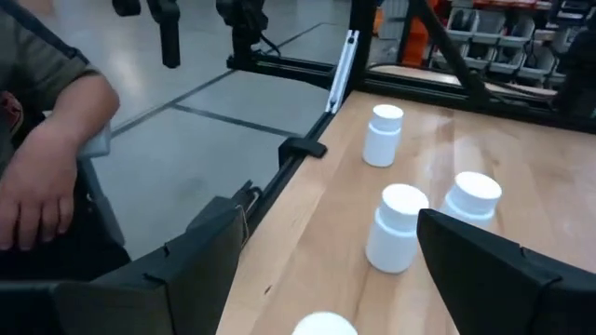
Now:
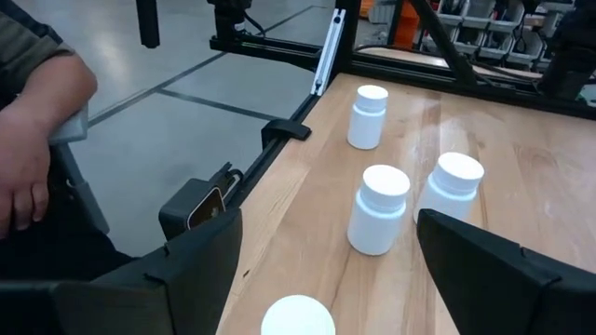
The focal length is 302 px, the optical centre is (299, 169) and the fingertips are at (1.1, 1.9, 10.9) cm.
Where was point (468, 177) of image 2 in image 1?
[486, 196]
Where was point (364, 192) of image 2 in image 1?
[383, 210]
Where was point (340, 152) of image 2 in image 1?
[356, 169]
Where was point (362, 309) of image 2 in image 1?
[383, 325]
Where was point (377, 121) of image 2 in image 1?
[393, 139]
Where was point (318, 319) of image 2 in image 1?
[342, 334]
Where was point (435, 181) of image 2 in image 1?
[453, 201]
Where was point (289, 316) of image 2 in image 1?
[314, 333]
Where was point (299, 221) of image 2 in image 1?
[317, 238]
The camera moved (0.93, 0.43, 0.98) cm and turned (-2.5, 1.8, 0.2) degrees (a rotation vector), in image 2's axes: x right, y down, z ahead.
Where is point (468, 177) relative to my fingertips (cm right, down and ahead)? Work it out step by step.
Same point in image 1: (486, 196)
Lens distortion: small
Corrected for the turn = (486, 196) rotated by (2.5, -1.8, -0.2) degrees = (473, 182)
Parallax in x = 473 − 468 = 5 px, too small to triangulate
Estimated depth ≈ 23.2 cm
Right of the camera ≈ 13.2 cm
Down from the camera ≈ 0.6 cm
Offset = (right, down, depth) − fingertips = (13.2, 0.6, 23.2) − (1.1, 1.9, 10.9) = (12.1, -1.3, 12.3) cm
Between the fingers? no
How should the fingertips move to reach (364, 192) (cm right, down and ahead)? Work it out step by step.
Same point in image 1: (383, 210)
Lens distortion: small
Corrected for the turn = (383, 210) rotated by (2.5, -1.8, -0.2) degrees = (373, 196)
Parallax in x = 373 − 364 = 9 px, too small to triangulate
Estimated depth ≈ 22.4 cm
Right of the camera = (x − centre x) × depth ÷ focal length = (364 − 299) × 22.4 ÷ 302 = 4.8 cm
Down from the camera = (y − centre y) × depth ÷ focal length = (192 − 169) × 22.4 ÷ 302 = 1.7 cm
Offset = (right, down, depth) − fingertips = (4.8, 1.7, 22.4) − (1.1, 1.9, 10.9) = (3.7, -0.2, 11.5) cm
Between the fingers? no
